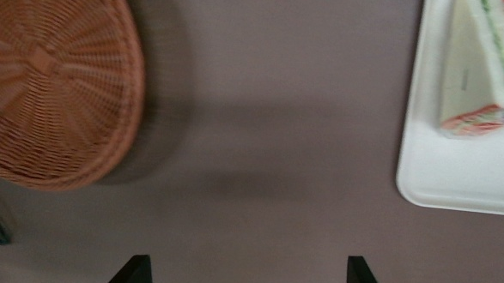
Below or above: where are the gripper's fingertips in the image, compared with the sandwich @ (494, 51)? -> below
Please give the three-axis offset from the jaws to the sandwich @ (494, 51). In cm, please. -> right by 19 centimeters, up by 12 centimeters, forward by 12 centimeters
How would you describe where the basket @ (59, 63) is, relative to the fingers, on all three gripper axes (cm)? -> left by 24 centimeters, up by 12 centimeters, forward by 24 centimeters
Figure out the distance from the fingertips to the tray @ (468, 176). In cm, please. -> 29 centimeters
